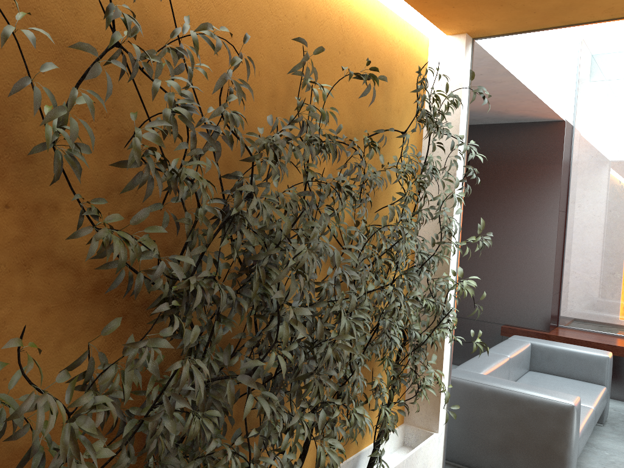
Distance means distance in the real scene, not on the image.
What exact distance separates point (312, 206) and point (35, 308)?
110cm

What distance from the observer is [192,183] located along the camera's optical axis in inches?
66.5

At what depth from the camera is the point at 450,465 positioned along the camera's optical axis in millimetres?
3977

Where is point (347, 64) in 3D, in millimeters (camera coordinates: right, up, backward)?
(185, 877, -2803)

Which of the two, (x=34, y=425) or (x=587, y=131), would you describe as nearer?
(x=34, y=425)

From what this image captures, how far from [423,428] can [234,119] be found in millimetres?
2726

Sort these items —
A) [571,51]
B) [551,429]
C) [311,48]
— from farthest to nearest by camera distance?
[571,51] → [551,429] → [311,48]

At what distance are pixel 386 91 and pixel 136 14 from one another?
5.69ft

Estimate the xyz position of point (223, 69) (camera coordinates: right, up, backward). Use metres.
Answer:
(-0.34, 0.64, -2.09)

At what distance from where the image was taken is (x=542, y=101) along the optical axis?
5207mm

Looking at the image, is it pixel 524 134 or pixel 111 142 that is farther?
pixel 524 134

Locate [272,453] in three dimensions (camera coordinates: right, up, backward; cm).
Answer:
(-14, -76, -187)

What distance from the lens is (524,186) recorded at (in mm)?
6298

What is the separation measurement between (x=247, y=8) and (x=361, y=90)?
3.08 feet

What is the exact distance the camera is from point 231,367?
2247 mm

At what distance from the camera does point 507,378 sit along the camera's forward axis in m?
4.67

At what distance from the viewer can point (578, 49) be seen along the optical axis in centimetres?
640

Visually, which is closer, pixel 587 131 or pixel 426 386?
pixel 426 386

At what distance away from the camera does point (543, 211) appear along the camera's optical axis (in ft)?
20.3

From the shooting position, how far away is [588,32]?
551cm

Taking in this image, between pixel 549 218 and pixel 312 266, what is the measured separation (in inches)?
206

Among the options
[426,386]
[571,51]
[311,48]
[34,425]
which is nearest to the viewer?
[34,425]

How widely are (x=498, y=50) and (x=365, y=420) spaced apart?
2.91 m
